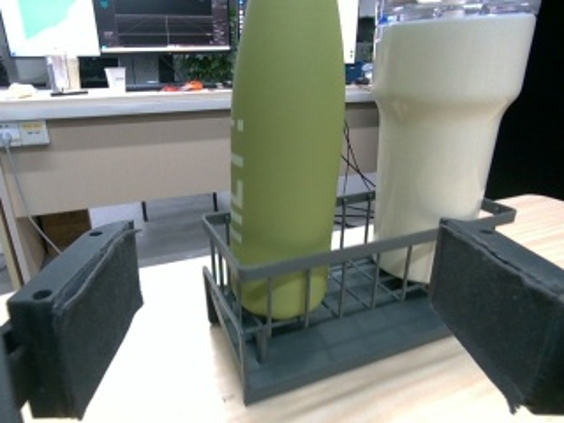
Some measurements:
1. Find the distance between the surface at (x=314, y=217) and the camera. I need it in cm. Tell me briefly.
I'd estimate 23.3 centimeters.
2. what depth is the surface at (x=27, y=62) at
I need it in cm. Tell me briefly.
About 331.4 centimeters.
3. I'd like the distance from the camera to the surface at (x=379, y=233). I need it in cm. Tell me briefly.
Somewhere near 32.5 centimeters.
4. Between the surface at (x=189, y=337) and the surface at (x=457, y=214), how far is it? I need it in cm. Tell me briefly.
Around 23.3 centimeters.
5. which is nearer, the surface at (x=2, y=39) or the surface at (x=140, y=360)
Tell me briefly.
I'd say the surface at (x=140, y=360).
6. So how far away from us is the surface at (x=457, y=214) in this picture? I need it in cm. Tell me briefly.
The depth is 29.1 centimeters.
